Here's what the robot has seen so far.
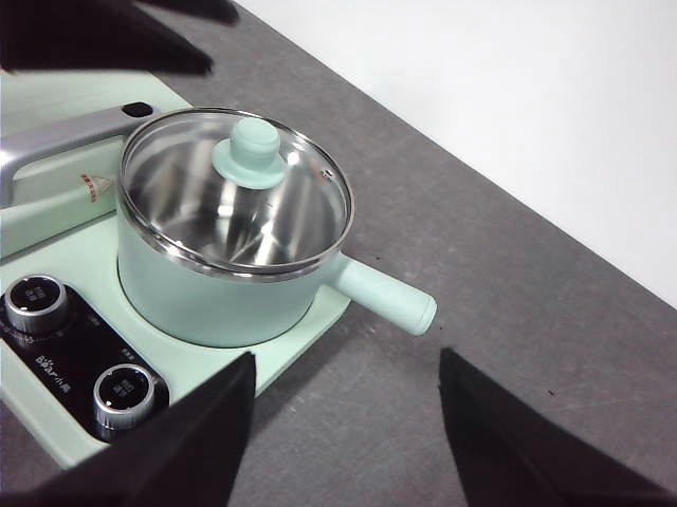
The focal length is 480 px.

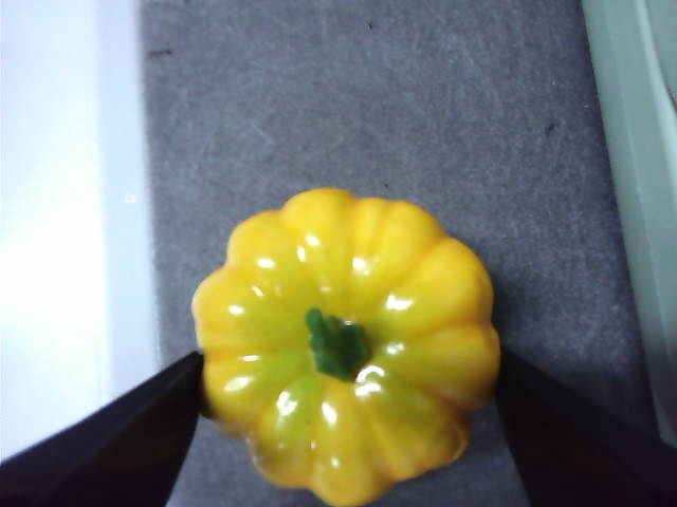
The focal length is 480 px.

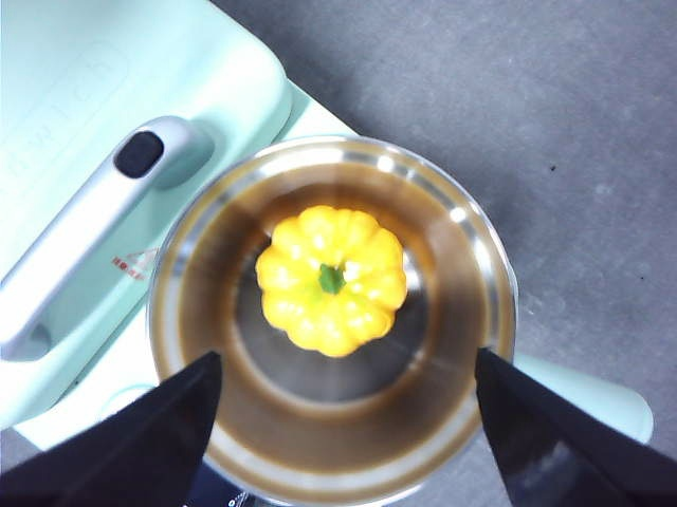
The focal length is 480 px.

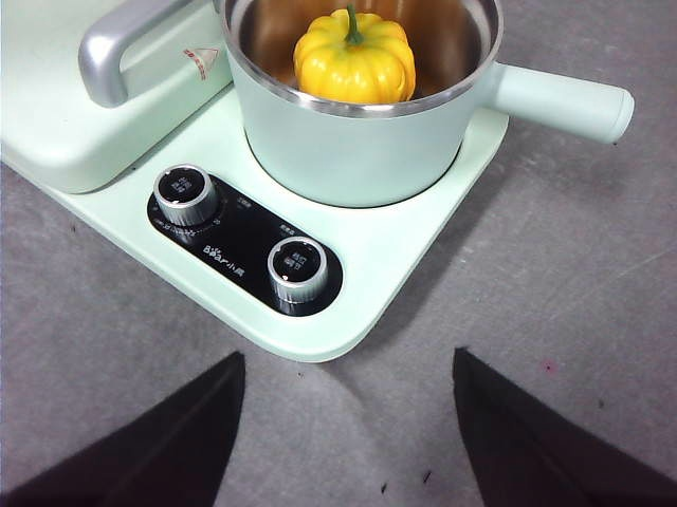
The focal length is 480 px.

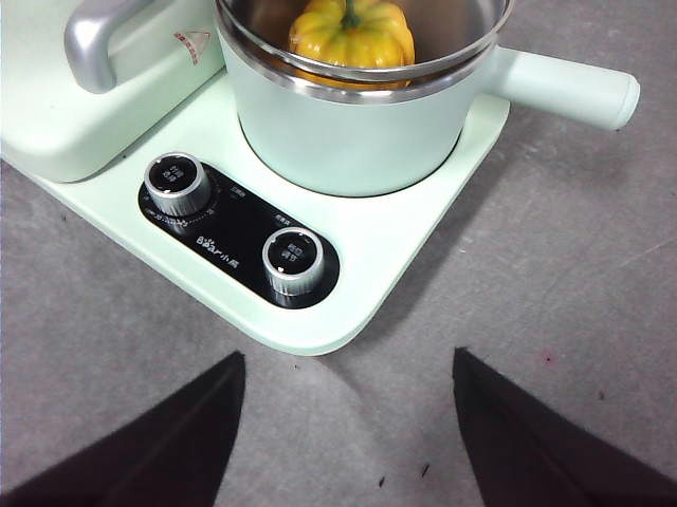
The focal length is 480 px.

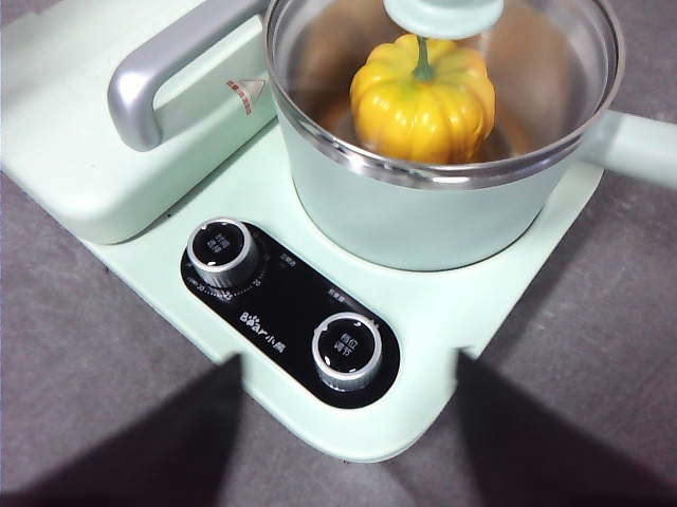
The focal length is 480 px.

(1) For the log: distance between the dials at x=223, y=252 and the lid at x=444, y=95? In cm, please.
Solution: 14.1 cm
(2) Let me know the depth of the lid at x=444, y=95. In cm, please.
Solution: 25.1 cm
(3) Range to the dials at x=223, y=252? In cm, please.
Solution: 24.3 cm
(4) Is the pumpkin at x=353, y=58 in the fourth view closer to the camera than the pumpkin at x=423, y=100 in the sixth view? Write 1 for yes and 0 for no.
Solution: 0
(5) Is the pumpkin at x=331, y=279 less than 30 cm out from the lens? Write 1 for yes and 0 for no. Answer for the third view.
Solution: 1
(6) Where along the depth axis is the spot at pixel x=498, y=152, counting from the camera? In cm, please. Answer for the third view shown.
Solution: 35.2 cm
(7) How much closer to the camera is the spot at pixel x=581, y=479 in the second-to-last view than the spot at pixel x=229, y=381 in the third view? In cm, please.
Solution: 15.7 cm
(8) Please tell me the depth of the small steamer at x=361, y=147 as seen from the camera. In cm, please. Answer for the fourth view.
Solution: 25.4 cm
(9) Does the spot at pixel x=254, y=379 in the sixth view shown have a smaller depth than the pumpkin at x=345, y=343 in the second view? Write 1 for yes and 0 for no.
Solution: 0
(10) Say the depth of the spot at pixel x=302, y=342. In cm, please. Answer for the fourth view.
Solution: 26.0 cm
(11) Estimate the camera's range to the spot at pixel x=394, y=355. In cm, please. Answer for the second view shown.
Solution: 10.4 cm
